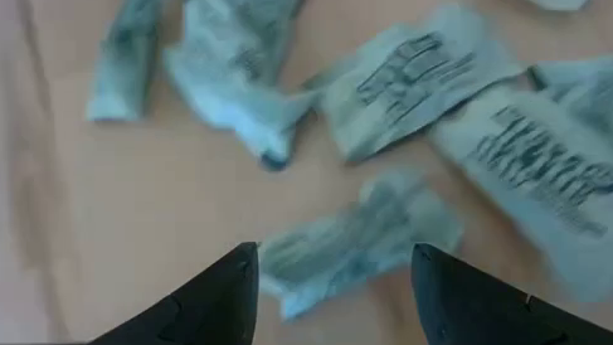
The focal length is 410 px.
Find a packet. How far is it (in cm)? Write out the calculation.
Pixel: (428, 64)
Edge pixels: (329, 120), (489, 32)
Size in the image = √((489 - 329)² + (120 - 32)²) = 183 px
True size ≈ 5.6 cm
Distance = focal length × true size / size in the image = 410 × 5.6 / 183 = 12.5 cm
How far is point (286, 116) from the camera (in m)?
0.12
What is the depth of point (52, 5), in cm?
15.8
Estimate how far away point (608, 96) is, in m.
0.11
